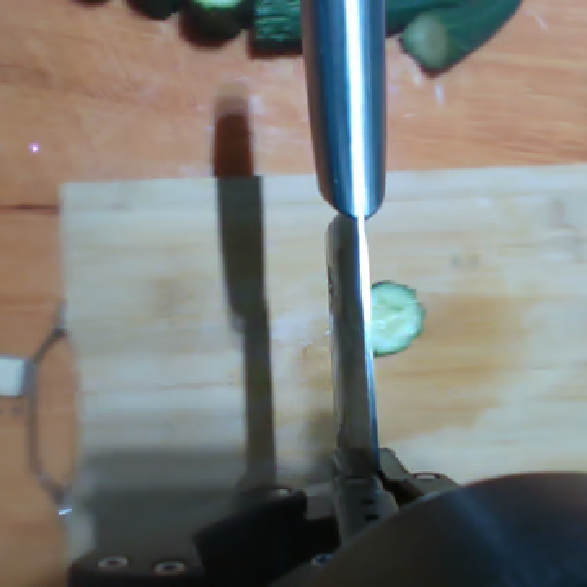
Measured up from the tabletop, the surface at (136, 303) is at 1.6 centimeters.
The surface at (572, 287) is 1.5 centimeters above the tabletop.
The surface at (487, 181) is 1.6 centimeters above the tabletop.
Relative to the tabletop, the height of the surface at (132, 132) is 0.0 centimeters.
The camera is 40.7 centimeters above the tabletop.
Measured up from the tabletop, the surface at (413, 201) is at 1.5 centimeters.
